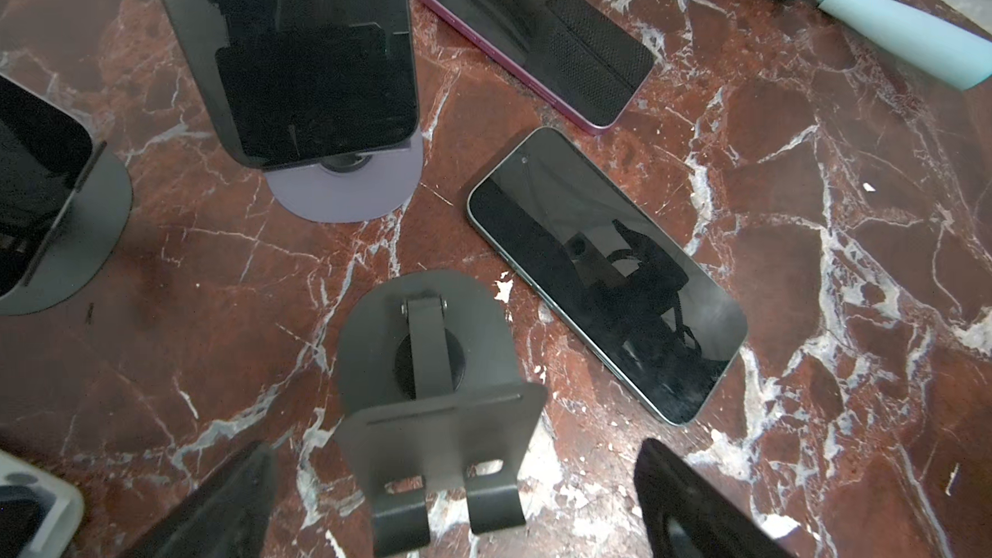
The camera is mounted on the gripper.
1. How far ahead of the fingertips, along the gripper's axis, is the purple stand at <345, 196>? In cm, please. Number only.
12.3
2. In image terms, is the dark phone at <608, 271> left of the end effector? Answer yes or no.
No.
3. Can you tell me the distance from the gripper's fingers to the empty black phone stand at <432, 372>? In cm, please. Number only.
6.5
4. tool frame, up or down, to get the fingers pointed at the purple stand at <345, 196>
up
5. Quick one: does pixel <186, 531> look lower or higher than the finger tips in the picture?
Lower.
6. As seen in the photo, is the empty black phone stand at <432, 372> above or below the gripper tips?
Above.
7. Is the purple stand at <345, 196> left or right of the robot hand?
left
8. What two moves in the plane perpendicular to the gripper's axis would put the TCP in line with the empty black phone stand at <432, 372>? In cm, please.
left by 1.0, then down by 2.8
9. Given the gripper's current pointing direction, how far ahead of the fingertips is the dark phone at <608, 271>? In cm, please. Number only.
10.5
